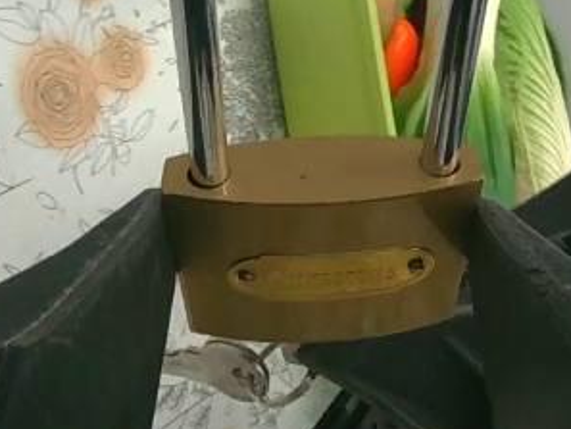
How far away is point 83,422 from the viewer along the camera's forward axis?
3.90 inches

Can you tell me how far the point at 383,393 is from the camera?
185 millimetres

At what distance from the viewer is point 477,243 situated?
13.9cm

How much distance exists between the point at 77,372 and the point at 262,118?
1.145 ft

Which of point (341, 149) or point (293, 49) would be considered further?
point (293, 49)

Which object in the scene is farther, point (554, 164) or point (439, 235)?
point (554, 164)

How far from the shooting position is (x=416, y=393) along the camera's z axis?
0.189 m

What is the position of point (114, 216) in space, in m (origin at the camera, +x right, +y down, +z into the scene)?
(-0.029, 0.000, 0.133)

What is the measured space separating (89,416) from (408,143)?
0.071 meters

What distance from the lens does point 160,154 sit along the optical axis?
0.362 metres

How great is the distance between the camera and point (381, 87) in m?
0.388

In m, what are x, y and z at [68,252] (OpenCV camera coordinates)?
(-0.032, 0.005, 0.113)

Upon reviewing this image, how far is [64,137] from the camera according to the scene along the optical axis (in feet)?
1.021

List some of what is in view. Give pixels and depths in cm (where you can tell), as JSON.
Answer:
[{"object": "ring", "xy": [222, 374]}, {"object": "brass padlock", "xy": [320, 233], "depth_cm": 13.0}]

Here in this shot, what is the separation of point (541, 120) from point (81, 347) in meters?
0.498

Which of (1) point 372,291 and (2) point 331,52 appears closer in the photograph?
(1) point 372,291

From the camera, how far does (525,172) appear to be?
54.0cm

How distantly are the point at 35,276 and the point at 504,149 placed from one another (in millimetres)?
388
